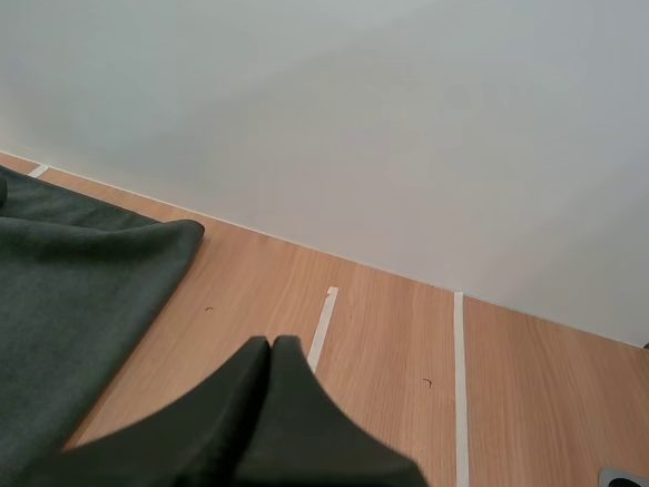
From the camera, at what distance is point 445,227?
52.4cm

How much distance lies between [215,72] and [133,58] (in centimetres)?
9.8

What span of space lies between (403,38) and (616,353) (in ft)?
1.580

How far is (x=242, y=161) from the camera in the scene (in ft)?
1.738

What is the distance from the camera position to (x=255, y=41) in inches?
16.91

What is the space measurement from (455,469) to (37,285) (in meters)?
0.467

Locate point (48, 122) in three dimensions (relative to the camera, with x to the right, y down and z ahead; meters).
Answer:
(-0.365, -0.161, 0.563)

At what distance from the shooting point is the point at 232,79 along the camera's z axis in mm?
462

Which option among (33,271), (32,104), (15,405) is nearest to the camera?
(15,405)

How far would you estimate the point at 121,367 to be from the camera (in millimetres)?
417

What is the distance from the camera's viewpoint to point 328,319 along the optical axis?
510 mm

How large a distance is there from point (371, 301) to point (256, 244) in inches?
6.69

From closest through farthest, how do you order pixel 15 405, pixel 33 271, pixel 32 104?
pixel 15 405 → pixel 33 271 → pixel 32 104

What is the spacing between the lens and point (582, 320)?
567mm

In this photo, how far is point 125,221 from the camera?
563 mm

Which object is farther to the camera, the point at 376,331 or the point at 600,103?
the point at 376,331

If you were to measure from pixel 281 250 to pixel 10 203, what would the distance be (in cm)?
34.9

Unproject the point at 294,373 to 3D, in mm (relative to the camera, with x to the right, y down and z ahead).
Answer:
(-6, 28, 93)

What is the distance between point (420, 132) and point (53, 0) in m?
0.412

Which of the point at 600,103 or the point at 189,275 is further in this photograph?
the point at 189,275

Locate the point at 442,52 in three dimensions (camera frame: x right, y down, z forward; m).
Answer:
(0.110, -0.177, 0.396)

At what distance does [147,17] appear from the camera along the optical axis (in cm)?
43.8

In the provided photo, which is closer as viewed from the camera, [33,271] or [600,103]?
[600,103]
